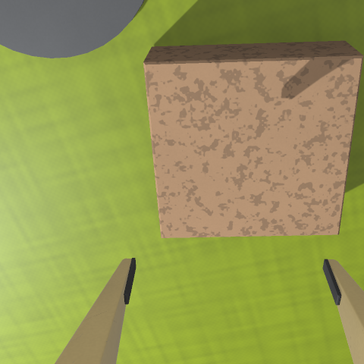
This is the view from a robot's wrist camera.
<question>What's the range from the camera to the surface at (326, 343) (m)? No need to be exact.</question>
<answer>0.28 meters</answer>
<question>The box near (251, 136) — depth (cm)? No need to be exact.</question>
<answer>18 centimeters</answer>
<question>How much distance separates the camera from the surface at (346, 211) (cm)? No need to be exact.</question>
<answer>23 centimeters</answer>
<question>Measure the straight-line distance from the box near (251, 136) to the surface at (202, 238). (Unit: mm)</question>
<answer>81 millimeters</answer>
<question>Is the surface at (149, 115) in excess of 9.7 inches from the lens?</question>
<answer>no</answer>
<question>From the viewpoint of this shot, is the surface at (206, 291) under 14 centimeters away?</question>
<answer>no</answer>
